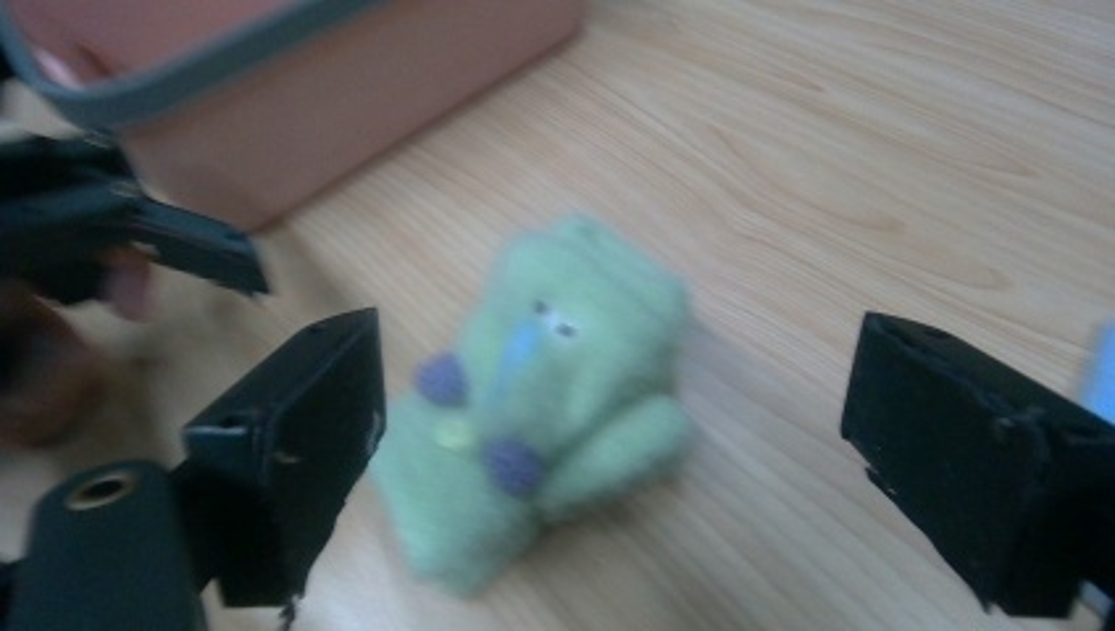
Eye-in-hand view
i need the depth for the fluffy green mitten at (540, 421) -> I'd say 6.4 in.
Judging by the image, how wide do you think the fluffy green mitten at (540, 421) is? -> About 2.7 in, judging by the image.
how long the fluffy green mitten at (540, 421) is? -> Maybe 4.5 in.
